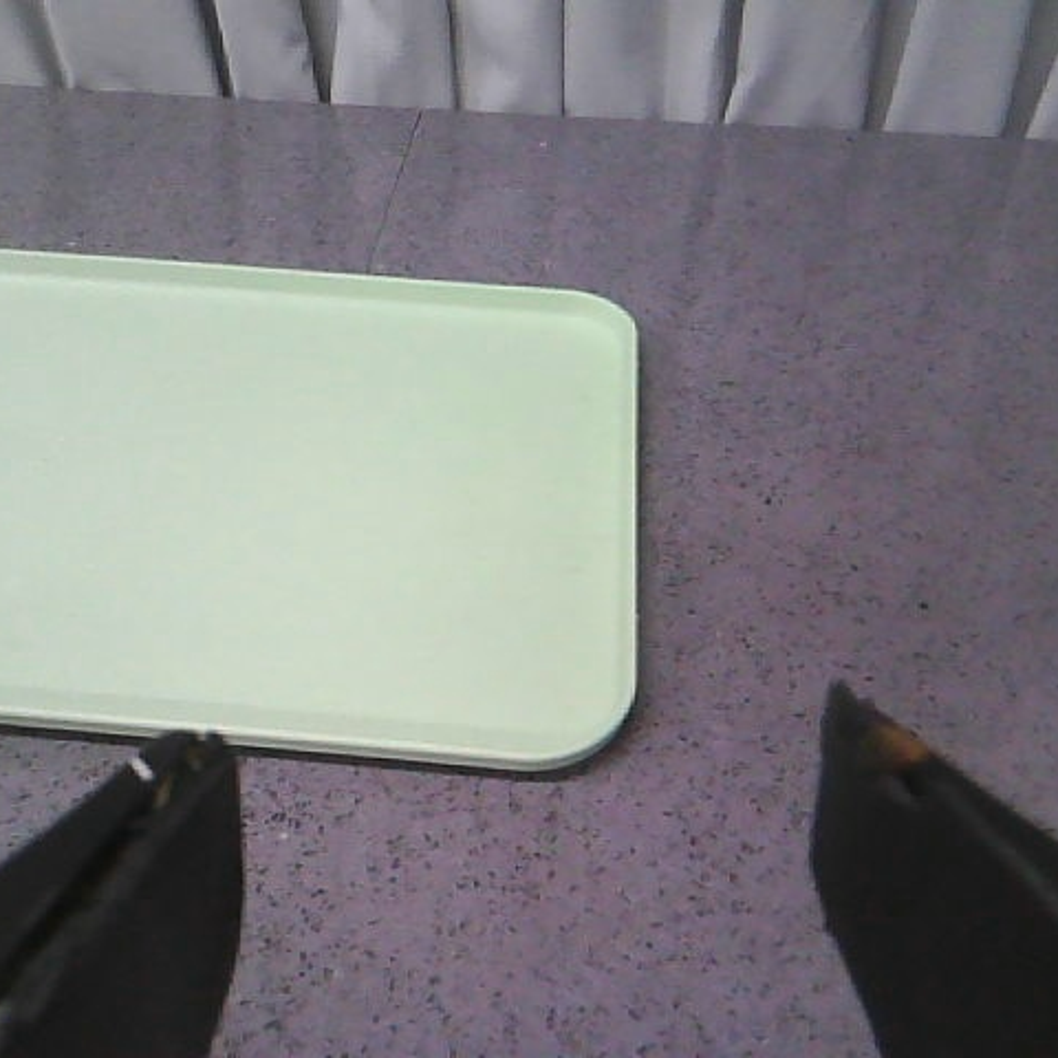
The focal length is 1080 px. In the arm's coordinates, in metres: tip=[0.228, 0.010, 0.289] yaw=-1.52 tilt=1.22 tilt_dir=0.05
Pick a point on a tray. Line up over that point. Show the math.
Tray: pixel (316, 512)
Going straight down, the gripper lands: below the image
Offset right in the image ≈ -0.074 m
Offset up in the image ≈ 0.240 m
Image right, in the arm's axes = (cos(yaw), sin(yaw)) = (cos(-1.52), sin(-1.52)) = (0.051, -0.999)
Image up, in the arm's axes = (-sin(yaw), cos(yaw)) = (0.999, 0.051)
Move = offset right · image right + offset up · image up = -0.074 · (0.051, -0.999) + 0.240 · (0.999, 0.051) = (0.236, 0.086) m
New position = tip + move = (0.228, 0.010) + (0.236, 0.086) = (0.464, 0.096) m
Distance to move = √(0.236² + 0.086²) = 0.251 m
Lined up before the move (within 0.02 m)? 0.251 ≥ 0.02, so no
